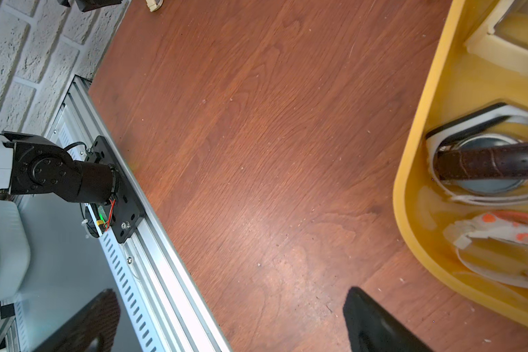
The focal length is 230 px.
How much more forward travel do the fingers need to be level with the dark brown strap at (500,161)?
(1) 9.3 centimeters (2) 5.0 centimeters (3) 2.7 centimeters
-> 2
how far is the dark brown strap at (500,161) off the gripper centerline, left or right?
(1) right: 14.0 centimeters (2) left: 14.0 centimeters
-> 1
Which way in the onboard image, up or down, gets the tool pointing at the dark brown strap at (500,161)?
(1) down (2) up
-> 2
